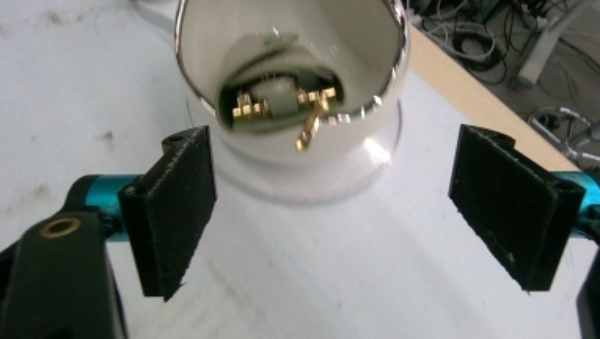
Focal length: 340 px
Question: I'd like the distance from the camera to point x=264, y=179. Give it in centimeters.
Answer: Approx. 22.1 centimeters.

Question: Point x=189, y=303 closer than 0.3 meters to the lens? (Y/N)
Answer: Y.

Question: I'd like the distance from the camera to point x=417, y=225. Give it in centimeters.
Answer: Approx. 24.4 centimeters.

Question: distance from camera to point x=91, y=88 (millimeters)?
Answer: Approx. 244 millimeters.

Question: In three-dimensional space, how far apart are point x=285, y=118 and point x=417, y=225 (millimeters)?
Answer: Approx. 138 millimeters.

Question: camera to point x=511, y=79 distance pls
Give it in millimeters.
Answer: Approx. 1260 millimeters.

